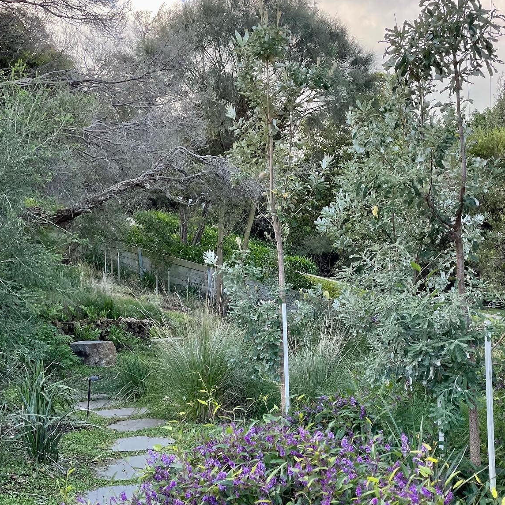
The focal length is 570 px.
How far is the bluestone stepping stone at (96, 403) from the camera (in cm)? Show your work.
Endpoints: (75, 408), (112, 401)
Real size: about 37.0 cm
Size in the image = sqrt((112 - 75)^2 + (408 - 401)^2) = 38 px
Depth = focal length * real size / size in the image = 570 * 37.0 / 38 = 555.0 cm
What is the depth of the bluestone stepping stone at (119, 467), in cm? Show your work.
Endpoints: (97, 472), (145, 465)
Real size: about 30.7 cm
Size in the image = sqrt((145 - 97)^2 + (472 - 465)^2) = 49 px
Depth = focal length * real size / size in the image = 570 * 30.7 / 49 = 357.1 cm
